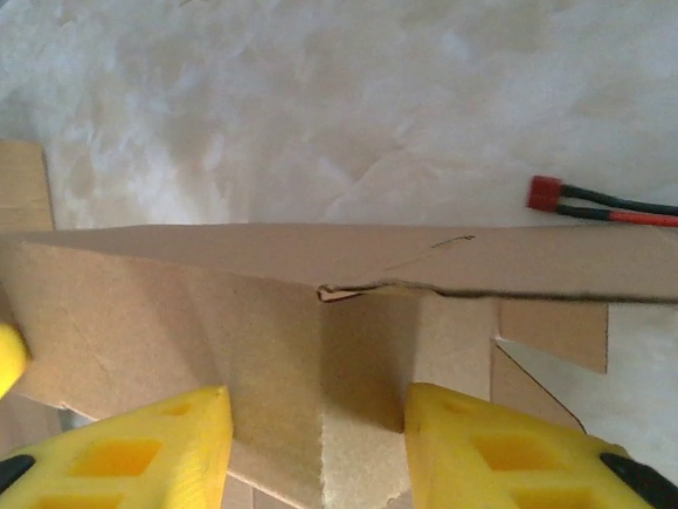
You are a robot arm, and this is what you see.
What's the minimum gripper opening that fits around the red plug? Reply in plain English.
Probably around 0.012 meters.

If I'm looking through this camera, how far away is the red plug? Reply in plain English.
That's 0.189 meters.

